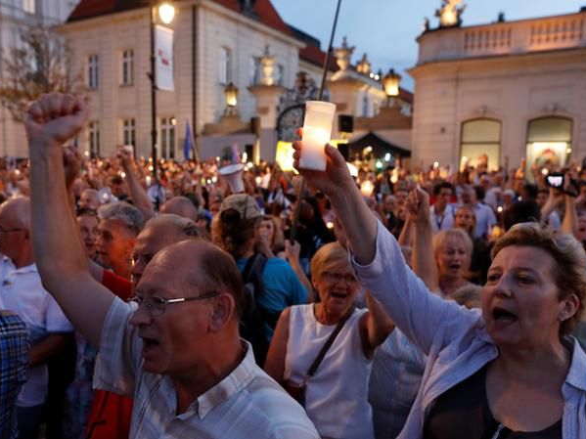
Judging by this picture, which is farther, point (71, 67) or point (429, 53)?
point (71, 67)

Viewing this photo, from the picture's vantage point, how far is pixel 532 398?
1753 millimetres

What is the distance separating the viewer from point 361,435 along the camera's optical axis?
8.32 feet

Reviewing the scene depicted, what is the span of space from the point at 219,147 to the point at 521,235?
24.6 metres

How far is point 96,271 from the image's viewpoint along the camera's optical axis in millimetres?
2622

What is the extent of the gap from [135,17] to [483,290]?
30.3 m

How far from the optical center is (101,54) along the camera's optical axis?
101ft

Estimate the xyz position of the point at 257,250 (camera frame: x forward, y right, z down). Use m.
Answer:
(3.95, -0.27, 0.24)

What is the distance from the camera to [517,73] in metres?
16.5

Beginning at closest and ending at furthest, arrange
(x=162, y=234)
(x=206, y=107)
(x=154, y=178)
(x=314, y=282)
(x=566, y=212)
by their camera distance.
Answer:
(x=162, y=234), (x=314, y=282), (x=566, y=212), (x=154, y=178), (x=206, y=107)

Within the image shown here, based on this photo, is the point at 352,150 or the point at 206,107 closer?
the point at 352,150

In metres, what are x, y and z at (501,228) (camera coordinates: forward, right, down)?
(6.17, 2.51, 0.11)

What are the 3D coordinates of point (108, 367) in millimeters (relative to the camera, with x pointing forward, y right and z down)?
(1819, -649, 519)

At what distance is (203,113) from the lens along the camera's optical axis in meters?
27.7

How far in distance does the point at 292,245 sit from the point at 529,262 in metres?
2.95

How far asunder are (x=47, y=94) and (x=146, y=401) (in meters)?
1.13

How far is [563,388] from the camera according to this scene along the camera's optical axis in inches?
67.1

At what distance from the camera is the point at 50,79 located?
30.0 metres

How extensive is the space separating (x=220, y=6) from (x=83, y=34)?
945cm

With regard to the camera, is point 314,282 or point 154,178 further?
point 154,178

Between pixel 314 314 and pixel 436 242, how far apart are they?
1.45 metres

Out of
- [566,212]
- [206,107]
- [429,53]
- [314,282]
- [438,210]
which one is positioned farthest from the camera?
[206,107]

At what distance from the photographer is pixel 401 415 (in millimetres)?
2661
